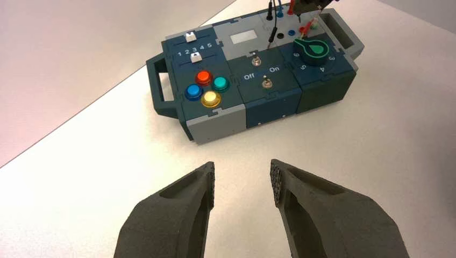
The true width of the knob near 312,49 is 2.3 inches.
